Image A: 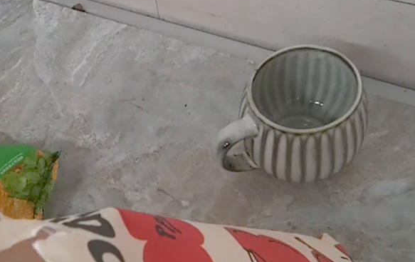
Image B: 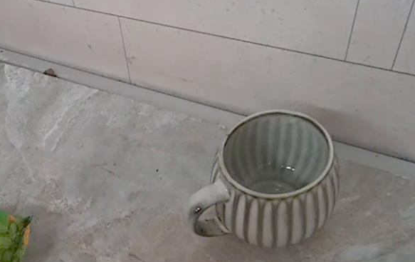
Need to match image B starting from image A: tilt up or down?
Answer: Up.
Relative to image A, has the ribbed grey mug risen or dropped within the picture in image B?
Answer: Dropped.
